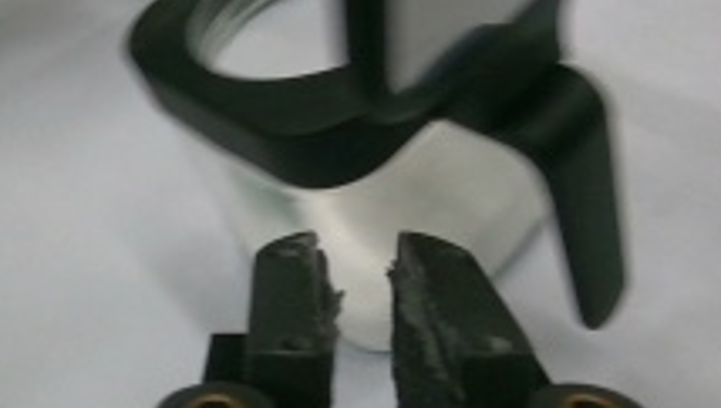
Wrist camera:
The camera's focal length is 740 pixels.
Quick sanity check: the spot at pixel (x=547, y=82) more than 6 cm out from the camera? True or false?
true
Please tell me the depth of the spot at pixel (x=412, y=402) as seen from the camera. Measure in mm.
~90 mm
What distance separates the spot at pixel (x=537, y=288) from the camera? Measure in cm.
~19.0 cm
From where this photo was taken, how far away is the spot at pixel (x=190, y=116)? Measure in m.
~0.143 m
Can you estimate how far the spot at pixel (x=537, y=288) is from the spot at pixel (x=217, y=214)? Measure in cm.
~10.3 cm
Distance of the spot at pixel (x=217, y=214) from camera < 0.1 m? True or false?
false
